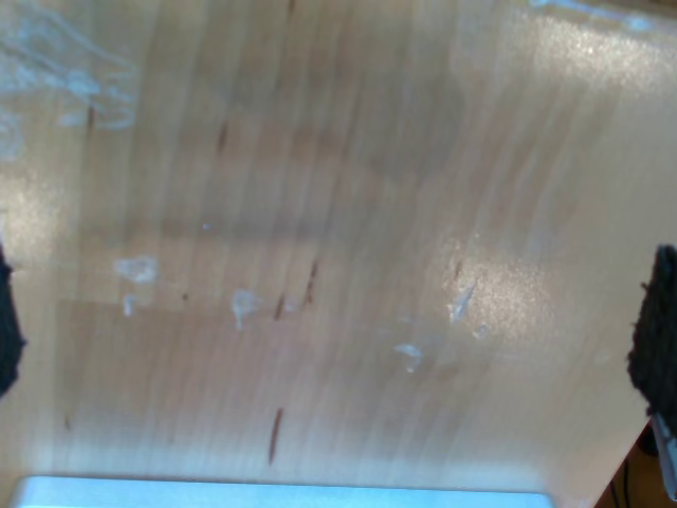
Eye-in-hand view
distance between the surface at <297, 307> and the surface at <57, 488> (m) = 0.074
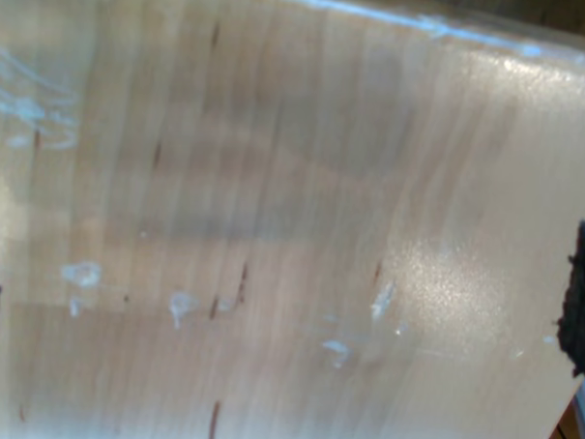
distance between the surface at <491, 113> and the surface at <92, 227> (m) = 0.090
